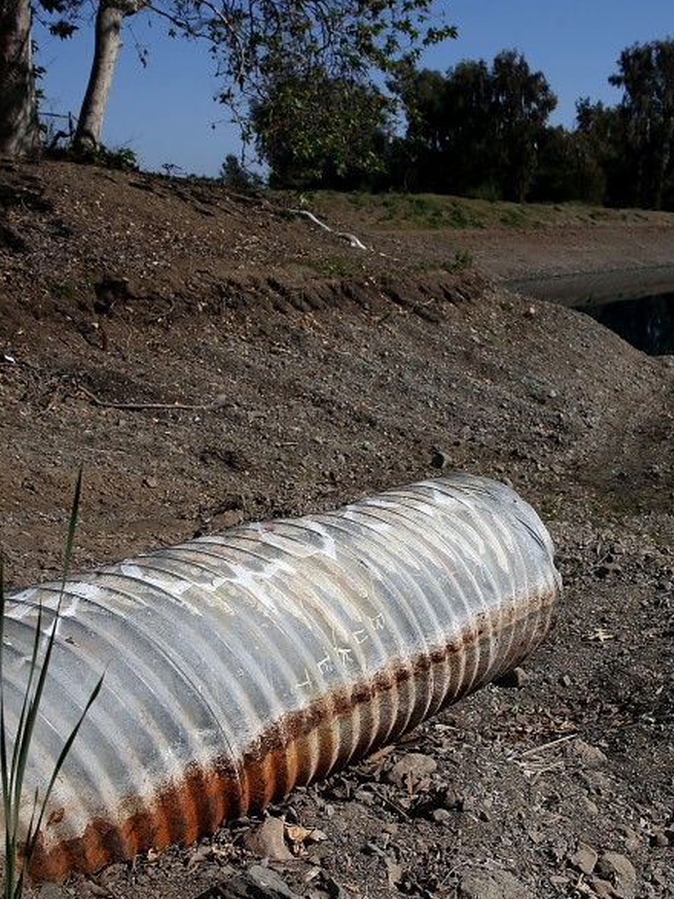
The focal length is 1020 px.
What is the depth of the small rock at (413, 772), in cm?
432.0
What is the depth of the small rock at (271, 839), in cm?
356.4
